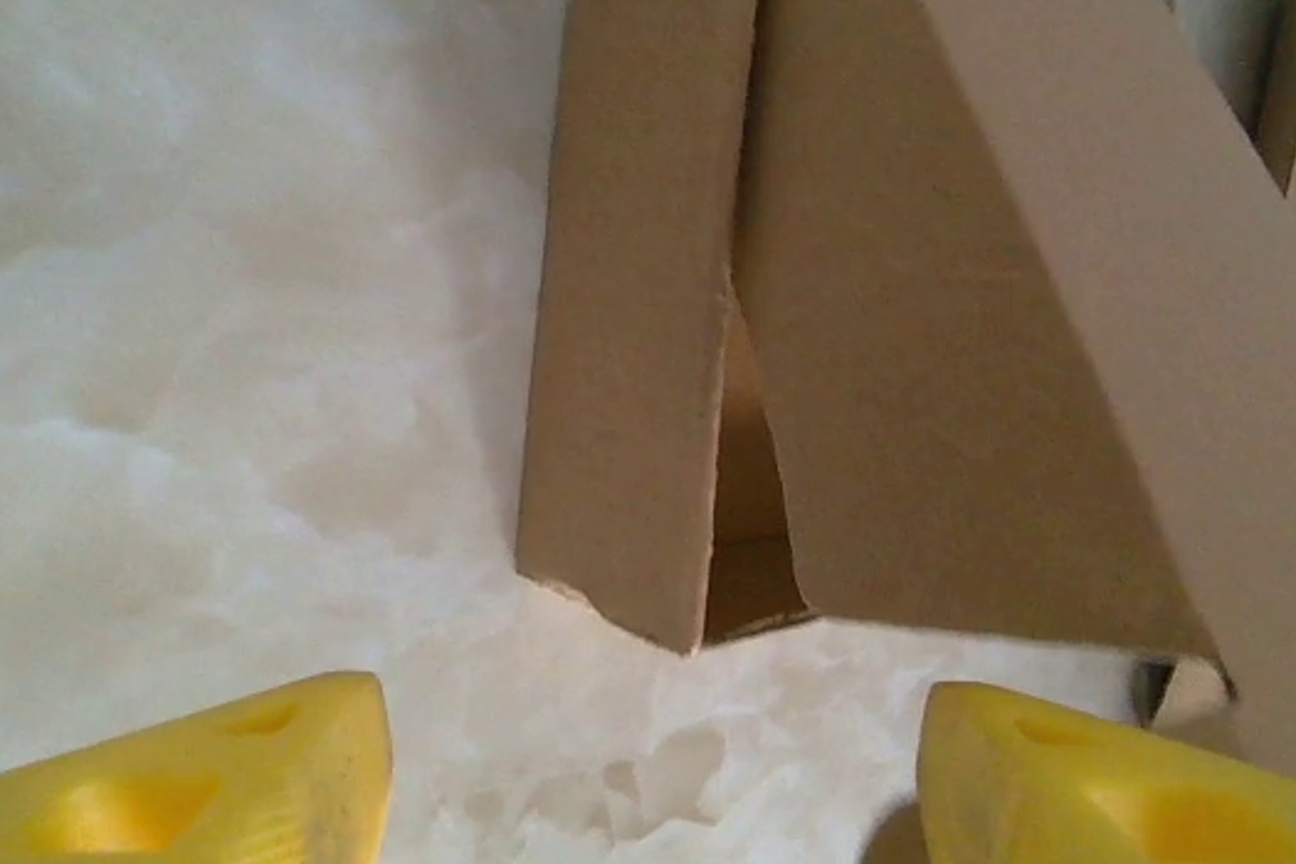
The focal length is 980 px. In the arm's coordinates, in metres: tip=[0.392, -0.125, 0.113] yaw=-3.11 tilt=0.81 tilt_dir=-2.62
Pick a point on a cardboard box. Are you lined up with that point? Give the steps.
Cardboard box: at (1055, 386)
Where the gripper would land if lowered straight down: (268, 524)
Offset right in the image: about 0.051 m
Offset up in the image: about 0.030 m
Image right, in the arm's axes = (cos(yaw), sin(yaw)) = (cos(-3.11), sin(-3.11)) = (-1.000, -0.032)
Image up, in the arm's axes = (-sin(yaw), cos(yaw)) = (0.032, -1.000)
Move = offset right * image right + offset up * image up = 0.051 * (-1.000, -0.032) + 0.030 * (0.032, -1.000) = (-0.050, -0.032) m
New position = tip + move = (0.392, -0.125) + (-0.050, -0.032) = (0.342, -0.157) m
Distance to move = sqrt((-0.050)^2 + (-0.032)^2) = 0.059 m
Lined up (within 0.02 m)? 0.059 >= 0.02, so no
